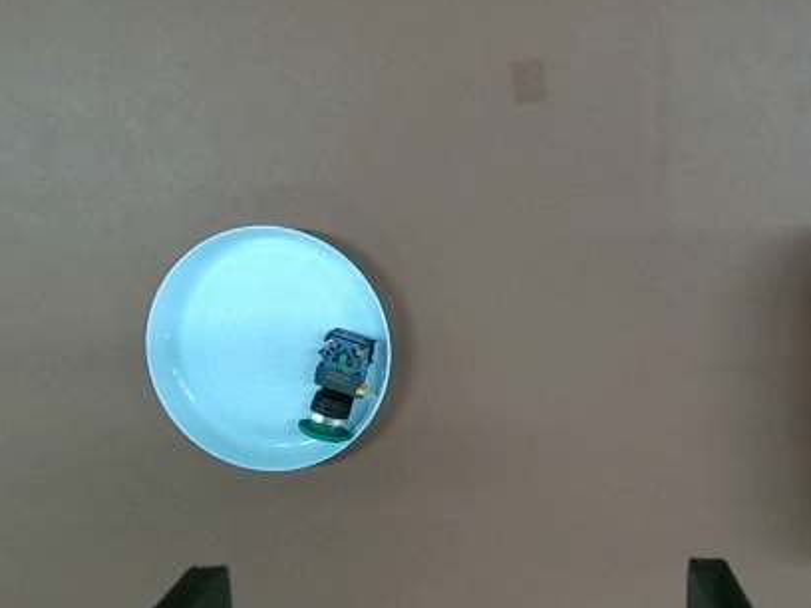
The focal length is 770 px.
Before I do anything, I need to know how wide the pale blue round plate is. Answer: Maybe 7.3 inches.
